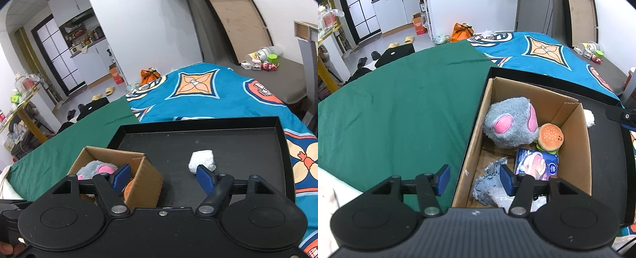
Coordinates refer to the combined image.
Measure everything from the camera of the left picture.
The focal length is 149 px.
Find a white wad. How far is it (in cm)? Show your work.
Pixel: (202, 158)
Opposite edges: (188, 163), (214, 159)
Apparent size = sqrt((214 - 188)**2 + (163 - 159)**2) = 26 px
Actual size ~ 4.6 cm
Distance = focal length * actual size / apparent size = 149 * 4.6 / 26 = 26.4 cm
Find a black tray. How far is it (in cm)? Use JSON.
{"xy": [228, 143], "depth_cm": 28.4}
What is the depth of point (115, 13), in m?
1.023
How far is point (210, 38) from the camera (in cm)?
57.9
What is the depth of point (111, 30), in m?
1.129
